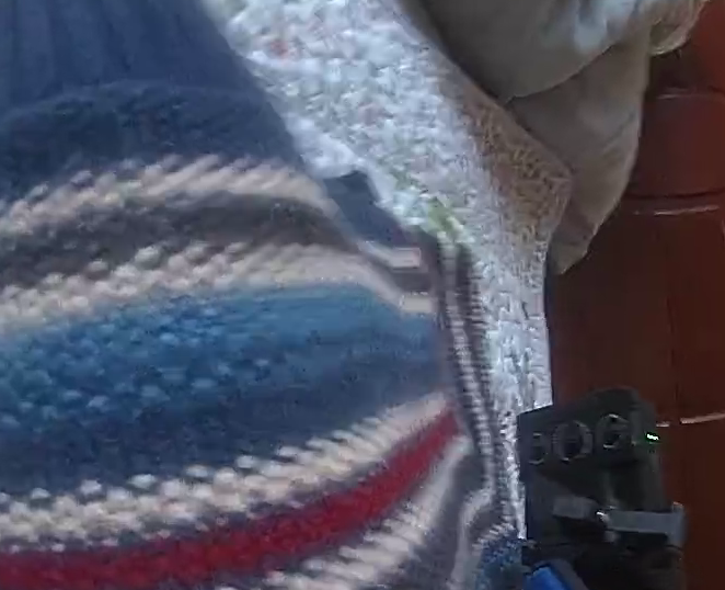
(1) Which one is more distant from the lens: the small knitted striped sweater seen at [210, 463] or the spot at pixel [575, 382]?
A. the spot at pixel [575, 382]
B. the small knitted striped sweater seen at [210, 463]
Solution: A. the spot at pixel [575, 382]
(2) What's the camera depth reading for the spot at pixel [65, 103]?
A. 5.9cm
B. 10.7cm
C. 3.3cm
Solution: B. 10.7cm
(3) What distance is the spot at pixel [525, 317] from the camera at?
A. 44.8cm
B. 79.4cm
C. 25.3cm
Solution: B. 79.4cm
